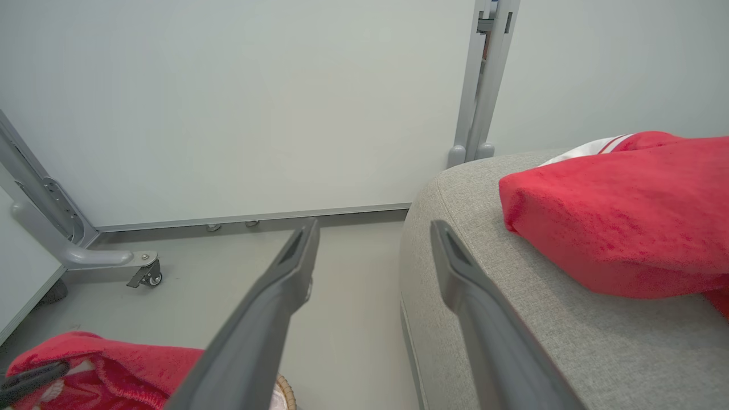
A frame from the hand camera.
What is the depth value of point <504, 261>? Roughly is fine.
I'd estimate 25 cm.
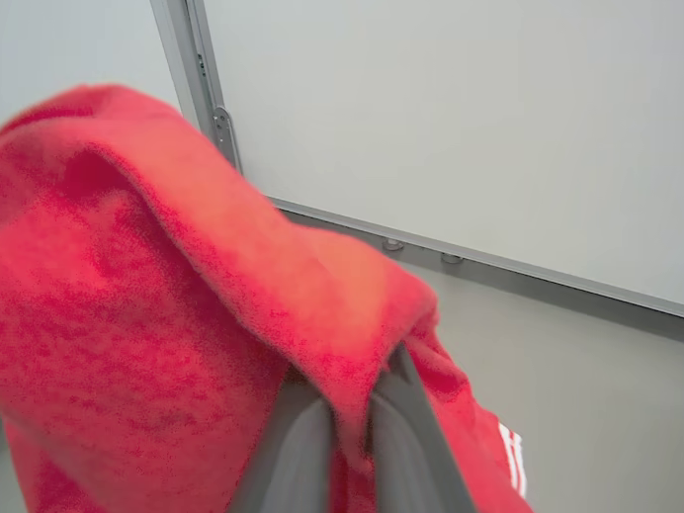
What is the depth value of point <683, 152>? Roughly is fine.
I'd estimate 53 cm.
